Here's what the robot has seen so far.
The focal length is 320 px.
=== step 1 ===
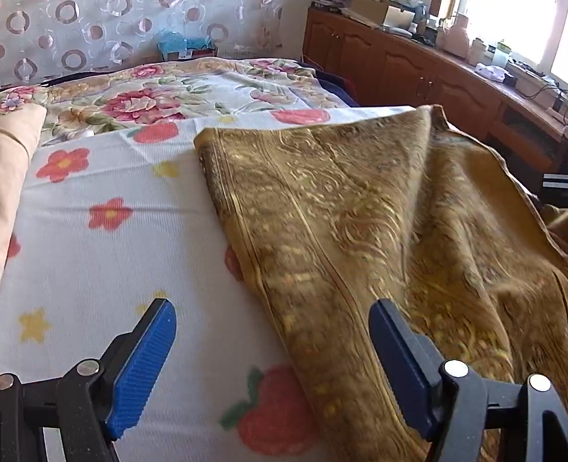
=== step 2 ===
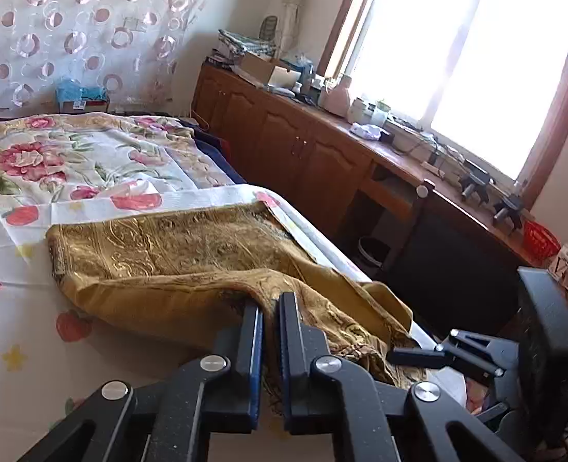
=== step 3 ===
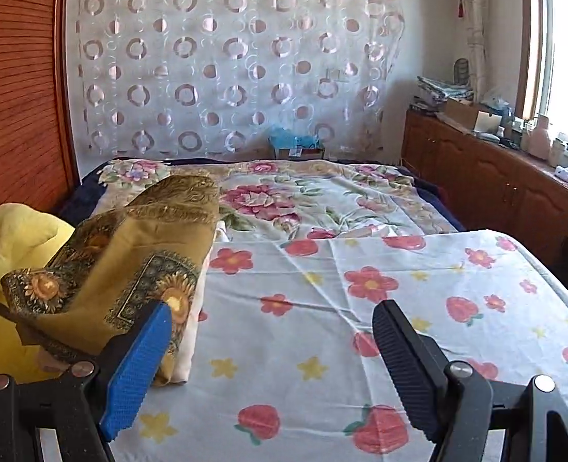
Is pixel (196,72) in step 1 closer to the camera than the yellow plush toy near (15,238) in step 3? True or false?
False.
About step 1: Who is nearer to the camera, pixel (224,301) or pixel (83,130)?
Pixel (224,301).
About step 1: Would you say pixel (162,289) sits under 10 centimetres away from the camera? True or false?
False.
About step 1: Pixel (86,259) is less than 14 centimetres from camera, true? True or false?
False.
